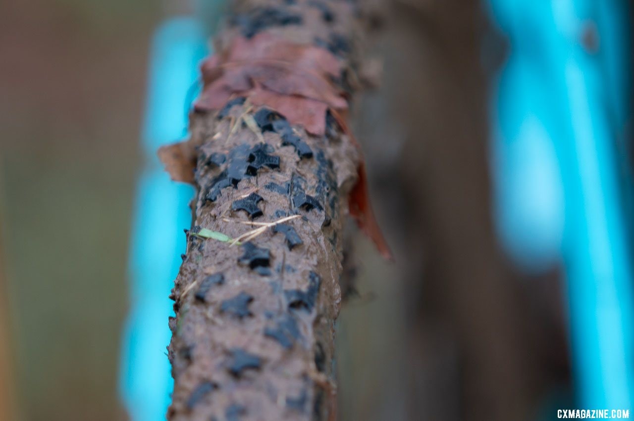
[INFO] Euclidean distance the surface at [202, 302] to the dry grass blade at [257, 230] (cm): 2.0
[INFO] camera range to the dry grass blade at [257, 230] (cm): 20.9
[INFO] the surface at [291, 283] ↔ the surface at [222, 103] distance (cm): 5.8
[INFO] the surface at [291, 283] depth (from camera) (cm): 20.3
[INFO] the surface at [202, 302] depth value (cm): 20.2
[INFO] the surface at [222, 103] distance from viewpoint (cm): 23.8
